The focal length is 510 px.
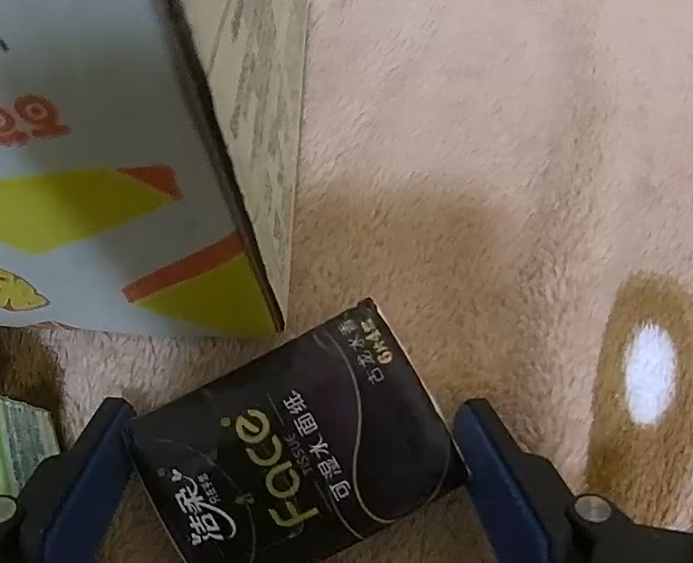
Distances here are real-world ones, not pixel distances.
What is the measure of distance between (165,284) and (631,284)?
127mm

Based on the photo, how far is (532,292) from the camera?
5.36 inches

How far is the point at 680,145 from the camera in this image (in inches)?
6.12

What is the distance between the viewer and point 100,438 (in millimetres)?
90

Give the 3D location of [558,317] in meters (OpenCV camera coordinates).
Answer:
(0.059, 0.010, 0.133)

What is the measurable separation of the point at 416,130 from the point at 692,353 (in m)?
0.112

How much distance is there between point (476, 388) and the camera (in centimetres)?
12.8

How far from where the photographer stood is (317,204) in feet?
0.488

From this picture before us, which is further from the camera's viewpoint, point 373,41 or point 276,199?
point 373,41

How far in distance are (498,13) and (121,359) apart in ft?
0.614

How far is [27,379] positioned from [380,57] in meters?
0.159

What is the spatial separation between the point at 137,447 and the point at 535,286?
0.359 feet

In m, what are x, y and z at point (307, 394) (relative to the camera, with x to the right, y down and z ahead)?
(-0.008, 0.023, 0.104)

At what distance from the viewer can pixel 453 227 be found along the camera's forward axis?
145mm

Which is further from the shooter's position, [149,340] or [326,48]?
[326,48]

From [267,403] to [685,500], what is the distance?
11.9 cm

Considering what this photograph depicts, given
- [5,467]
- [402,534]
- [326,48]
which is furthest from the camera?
[326,48]

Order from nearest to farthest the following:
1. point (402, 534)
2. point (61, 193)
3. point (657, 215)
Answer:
point (61, 193) < point (402, 534) < point (657, 215)

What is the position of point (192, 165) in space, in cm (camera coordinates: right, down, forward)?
(-2.0, -1.5, 6.4)

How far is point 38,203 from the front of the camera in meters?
0.068

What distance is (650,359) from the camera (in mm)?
128

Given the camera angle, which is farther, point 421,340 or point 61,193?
point 421,340

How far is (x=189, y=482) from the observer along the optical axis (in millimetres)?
98
